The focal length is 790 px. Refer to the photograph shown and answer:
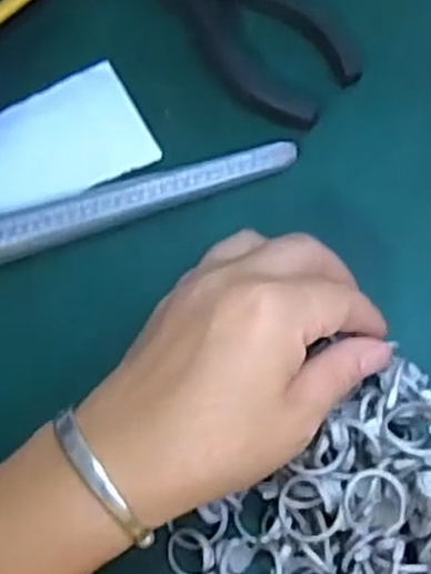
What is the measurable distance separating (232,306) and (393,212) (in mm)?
122

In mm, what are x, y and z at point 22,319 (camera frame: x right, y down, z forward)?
(-84, 14, 342)

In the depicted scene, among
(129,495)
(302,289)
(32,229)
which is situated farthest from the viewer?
(32,229)

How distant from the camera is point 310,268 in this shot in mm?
290

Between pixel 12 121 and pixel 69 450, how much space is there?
17.3cm

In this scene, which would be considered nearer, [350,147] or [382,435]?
[382,435]

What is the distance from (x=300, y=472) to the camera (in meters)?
0.29

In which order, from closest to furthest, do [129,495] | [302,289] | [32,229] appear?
[129,495], [302,289], [32,229]

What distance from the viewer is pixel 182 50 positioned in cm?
35.6

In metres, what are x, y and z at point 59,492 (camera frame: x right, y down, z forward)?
(-0.049, 0.064, 0.243)

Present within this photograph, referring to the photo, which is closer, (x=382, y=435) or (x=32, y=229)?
(x=382, y=435)

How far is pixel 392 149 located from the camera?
34.9cm

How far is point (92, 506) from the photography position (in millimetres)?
241

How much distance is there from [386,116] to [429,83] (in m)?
0.03

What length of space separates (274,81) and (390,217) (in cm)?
7.9

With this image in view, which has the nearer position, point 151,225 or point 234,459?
point 234,459

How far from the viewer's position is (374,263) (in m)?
0.34

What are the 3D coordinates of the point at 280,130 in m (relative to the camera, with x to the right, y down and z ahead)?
(0.029, -0.069, 0.348)

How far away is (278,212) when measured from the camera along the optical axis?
34.1 centimetres

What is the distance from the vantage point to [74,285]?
344mm

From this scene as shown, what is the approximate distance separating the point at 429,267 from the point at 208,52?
5.37 inches

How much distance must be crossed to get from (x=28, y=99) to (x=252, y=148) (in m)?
0.10

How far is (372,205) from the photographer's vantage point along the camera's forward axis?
0.34m
